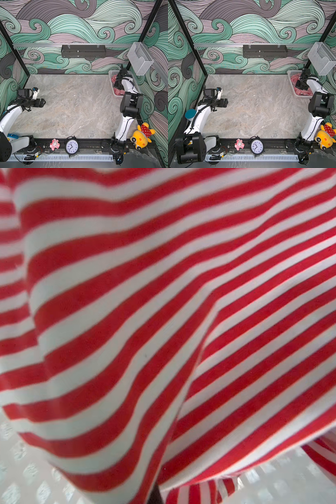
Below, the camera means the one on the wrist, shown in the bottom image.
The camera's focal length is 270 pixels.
In this picture, how far from the camera is point (133, 494)? A rough figure will do. Reply in plain English.

It's roughly 8 cm from the lens.

How far off is point (335, 204) from whoever took this picture? A rough figure will do. Reply in plain English.

12 cm from the camera.

How far does point (300, 317) sit from point (335, 204)? A rough figure will do. Reply in plain English.

approx 4 cm

Find the distance between point (287, 319) and the camera. A rough figure will do. Reply in plain English.

Estimated at 11 cm.

Point (292, 281) is how far from the camera? A rough figure will do. Reply in plain English.

Around 11 cm.

What's the depth to point (287, 293)? A rough figure will do. Reply in plain English.

About 11 cm from the camera.

Quick check: how far is point (287, 293) from point (133, 494)? A rough figure will do. Reply in plain English.

About 9 cm apart.

At what distance from the camera does point (323, 202) appear? A rough figure will do. Reply in plain English.

Maybe 11 cm.

